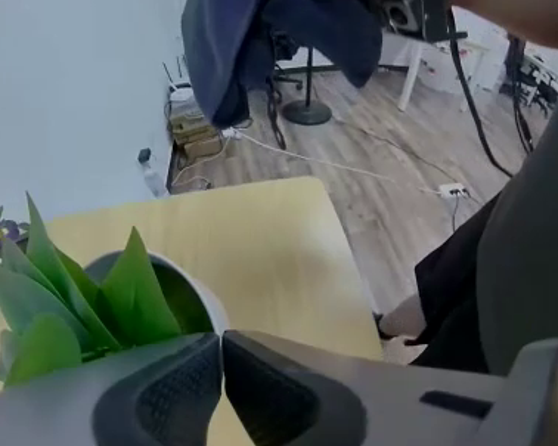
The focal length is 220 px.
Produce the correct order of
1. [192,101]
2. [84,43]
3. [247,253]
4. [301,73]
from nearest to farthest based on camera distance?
[247,253], [84,43], [192,101], [301,73]

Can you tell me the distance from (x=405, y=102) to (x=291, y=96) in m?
1.019

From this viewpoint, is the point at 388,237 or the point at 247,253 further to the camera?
the point at 388,237

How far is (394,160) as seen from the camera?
148.6cm

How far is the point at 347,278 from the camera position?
0.930 ft

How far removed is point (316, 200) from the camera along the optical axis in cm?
35.1

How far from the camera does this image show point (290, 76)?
217.3 centimetres

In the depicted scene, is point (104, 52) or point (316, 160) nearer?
point (104, 52)

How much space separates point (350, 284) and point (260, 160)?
1.323m

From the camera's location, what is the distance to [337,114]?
1.780m

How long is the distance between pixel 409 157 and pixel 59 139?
74.42 inches

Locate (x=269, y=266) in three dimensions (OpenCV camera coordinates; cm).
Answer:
(-1.1, 5.6, 28.5)

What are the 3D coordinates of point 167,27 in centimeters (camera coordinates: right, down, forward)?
(-85.6, -175.1, 140.4)

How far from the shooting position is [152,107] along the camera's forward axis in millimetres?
1110

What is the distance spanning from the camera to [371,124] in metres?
1.711

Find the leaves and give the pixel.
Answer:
(87, 307)

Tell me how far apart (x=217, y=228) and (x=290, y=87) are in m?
2.191

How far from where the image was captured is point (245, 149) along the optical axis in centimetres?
154.7
